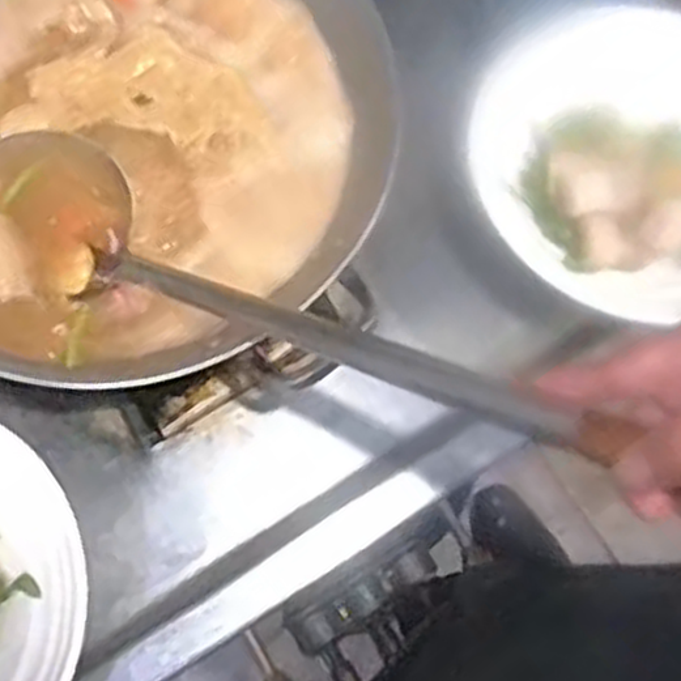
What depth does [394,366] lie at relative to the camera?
1.622 ft

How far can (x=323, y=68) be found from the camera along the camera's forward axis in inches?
25.98

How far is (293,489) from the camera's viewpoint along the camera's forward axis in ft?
2.174

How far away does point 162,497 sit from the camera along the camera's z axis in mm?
637

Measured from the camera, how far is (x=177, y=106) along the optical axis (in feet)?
2.140

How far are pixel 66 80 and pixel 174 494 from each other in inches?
11.38

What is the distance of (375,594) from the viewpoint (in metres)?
0.670

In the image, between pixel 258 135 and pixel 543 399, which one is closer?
pixel 543 399

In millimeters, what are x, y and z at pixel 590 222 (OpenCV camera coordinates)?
(170, -81, 680)

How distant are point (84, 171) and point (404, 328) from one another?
0.790 feet

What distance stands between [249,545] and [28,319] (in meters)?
0.202

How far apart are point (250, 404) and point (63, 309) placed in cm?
14.4

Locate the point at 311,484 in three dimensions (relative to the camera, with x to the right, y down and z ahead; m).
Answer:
(-0.020, 0.093, 0.665)

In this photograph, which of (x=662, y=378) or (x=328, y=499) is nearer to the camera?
(x=662, y=378)

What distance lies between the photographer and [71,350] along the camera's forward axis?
575mm

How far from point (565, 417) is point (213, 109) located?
33.3 centimetres

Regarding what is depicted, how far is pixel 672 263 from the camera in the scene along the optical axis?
68.4cm

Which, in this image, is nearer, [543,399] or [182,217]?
[543,399]

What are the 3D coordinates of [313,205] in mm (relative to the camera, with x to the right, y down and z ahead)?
(-18, -88, 638)

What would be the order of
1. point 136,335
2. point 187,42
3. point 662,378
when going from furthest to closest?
point 187,42 → point 136,335 → point 662,378

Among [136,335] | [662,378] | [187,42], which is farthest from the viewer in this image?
[187,42]

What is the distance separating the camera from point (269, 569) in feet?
2.123

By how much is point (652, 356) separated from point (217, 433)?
312 mm
